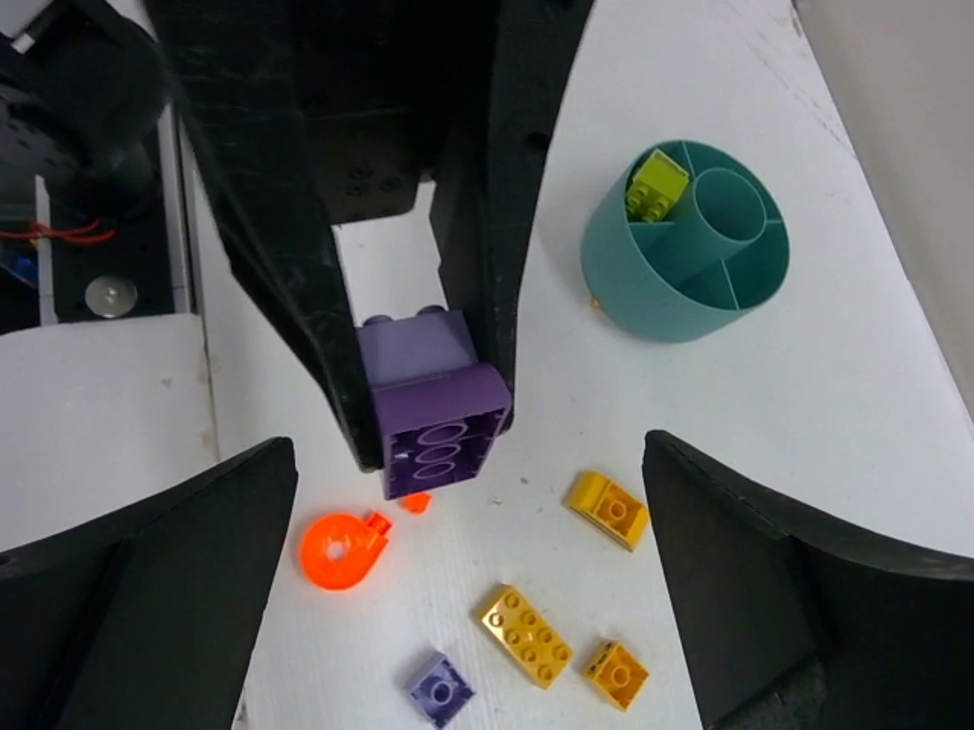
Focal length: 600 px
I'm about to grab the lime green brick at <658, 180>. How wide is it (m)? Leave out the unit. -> 0.036
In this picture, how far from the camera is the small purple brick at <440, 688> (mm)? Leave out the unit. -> 382
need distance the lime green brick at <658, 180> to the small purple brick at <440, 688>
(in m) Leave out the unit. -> 0.365
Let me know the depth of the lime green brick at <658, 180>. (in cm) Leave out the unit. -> 40.9
